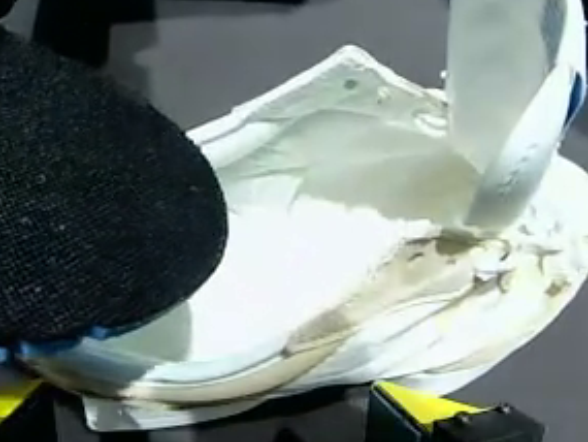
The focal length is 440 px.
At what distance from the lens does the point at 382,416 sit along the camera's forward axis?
0.336ft

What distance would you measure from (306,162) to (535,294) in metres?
0.114

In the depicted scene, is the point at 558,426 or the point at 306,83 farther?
the point at 558,426

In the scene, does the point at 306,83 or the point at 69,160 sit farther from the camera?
the point at 306,83

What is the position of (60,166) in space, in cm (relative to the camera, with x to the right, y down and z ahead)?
(-4.1, -1.0, 7.0)

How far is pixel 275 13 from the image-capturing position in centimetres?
31.2

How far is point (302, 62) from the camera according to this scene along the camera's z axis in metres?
0.286

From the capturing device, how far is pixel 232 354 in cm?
10.9

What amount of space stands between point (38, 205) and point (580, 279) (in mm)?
222

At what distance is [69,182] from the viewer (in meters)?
0.069

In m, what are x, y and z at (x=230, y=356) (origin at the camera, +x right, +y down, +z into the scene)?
(-0.016, 0.035, 0.109)

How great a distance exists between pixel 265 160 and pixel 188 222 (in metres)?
0.066

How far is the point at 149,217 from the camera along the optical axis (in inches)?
3.09

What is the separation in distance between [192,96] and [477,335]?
0.208 metres

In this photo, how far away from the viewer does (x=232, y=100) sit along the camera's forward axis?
0.858 ft

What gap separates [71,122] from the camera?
0.252 feet

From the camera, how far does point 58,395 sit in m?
0.167

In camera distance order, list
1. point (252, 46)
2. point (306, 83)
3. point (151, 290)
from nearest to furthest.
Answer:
point (151, 290) → point (306, 83) → point (252, 46)

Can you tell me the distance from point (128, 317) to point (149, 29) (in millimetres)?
282

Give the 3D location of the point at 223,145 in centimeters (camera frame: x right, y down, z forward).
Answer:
(-2.2, -2.4, 13.8)

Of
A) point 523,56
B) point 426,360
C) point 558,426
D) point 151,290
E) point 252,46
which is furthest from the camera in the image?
point 252,46

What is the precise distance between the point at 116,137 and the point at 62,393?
0.474ft

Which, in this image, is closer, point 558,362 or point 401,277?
point 401,277
